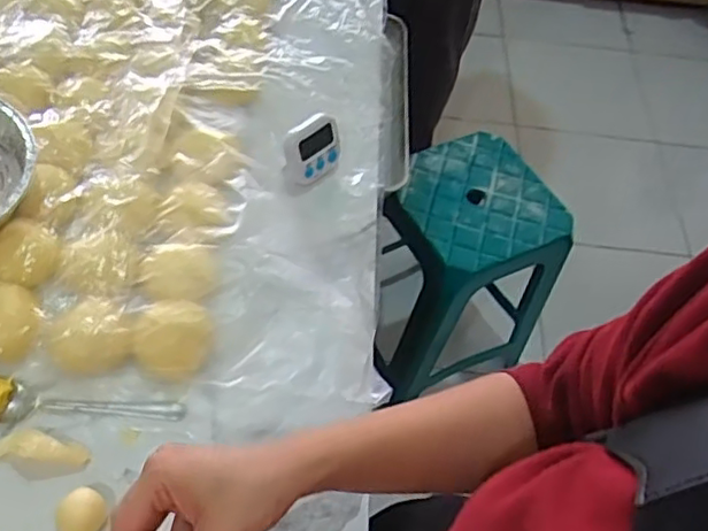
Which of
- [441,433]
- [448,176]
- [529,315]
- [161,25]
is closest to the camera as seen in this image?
[441,433]

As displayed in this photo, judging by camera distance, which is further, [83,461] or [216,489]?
[83,461]

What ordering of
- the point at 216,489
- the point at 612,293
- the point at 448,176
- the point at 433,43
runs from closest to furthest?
the point at 216,489 < the point at 448,176 < the point at 433,43 < the point at 612,293

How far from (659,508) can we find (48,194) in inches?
21.23

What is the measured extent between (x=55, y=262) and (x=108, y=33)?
0.305 meters

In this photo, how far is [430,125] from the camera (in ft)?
5.442

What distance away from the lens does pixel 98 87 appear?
2.260 ft

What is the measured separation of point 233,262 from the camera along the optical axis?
1.896ft

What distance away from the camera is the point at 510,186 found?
1.292 m

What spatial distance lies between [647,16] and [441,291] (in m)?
1.866

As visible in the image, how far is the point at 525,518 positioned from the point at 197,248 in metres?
0.389

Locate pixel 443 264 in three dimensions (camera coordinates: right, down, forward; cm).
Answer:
(13.9, 0.0, 115.5)

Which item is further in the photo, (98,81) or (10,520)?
(98,81)

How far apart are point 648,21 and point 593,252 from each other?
1144mm

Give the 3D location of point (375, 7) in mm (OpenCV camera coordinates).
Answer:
(22, -328, 896)

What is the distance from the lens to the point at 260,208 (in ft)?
2.082

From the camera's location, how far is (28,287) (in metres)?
0.560

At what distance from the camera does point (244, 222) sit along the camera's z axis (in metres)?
0.608

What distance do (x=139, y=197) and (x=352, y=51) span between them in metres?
0.322

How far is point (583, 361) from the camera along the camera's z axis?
41.9 cm

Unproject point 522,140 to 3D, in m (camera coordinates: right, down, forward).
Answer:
(0.486, -0.370, 2.154)

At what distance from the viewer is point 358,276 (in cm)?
63.7

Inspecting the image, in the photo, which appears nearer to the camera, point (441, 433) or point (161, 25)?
point (441, 433)
